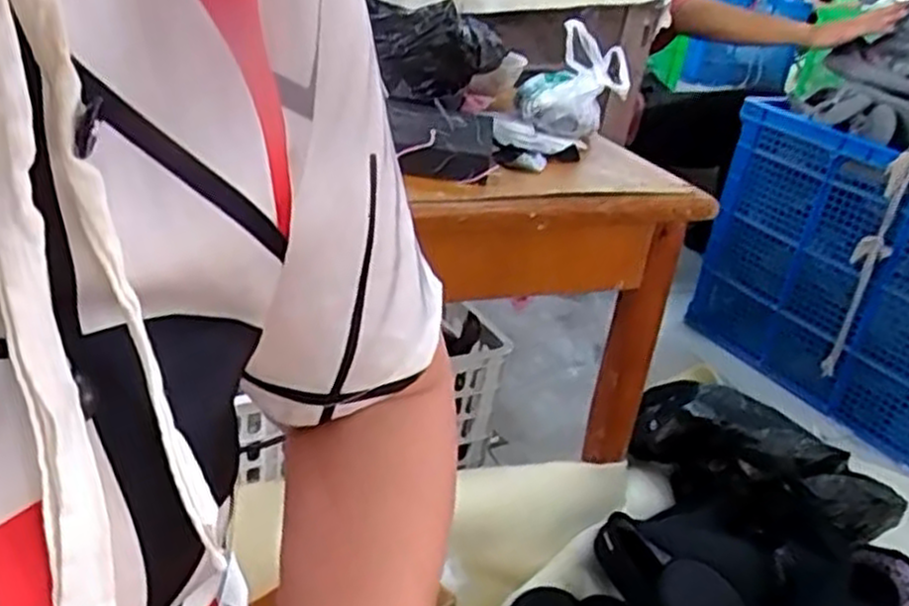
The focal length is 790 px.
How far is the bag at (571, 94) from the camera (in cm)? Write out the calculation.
Edges: (586, 27), (500, 143)
Actual size ~ 17.8 cm
Apparent size = sqrt((586 - 500)**2 + (143 - 27)**2) = 144 px
Distance from the camera = focal length * actual size / apparent size = 790 * 17.8 / 144 = 97.7 cm
